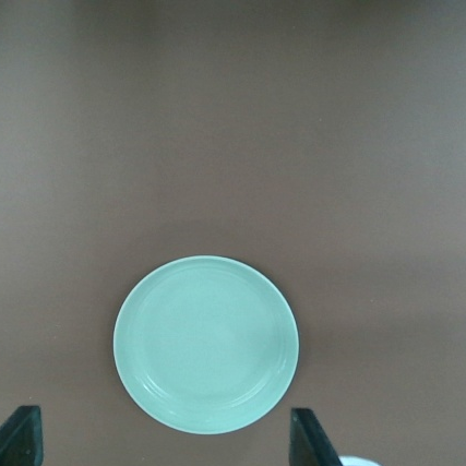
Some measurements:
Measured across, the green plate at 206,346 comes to 200 millimetres.
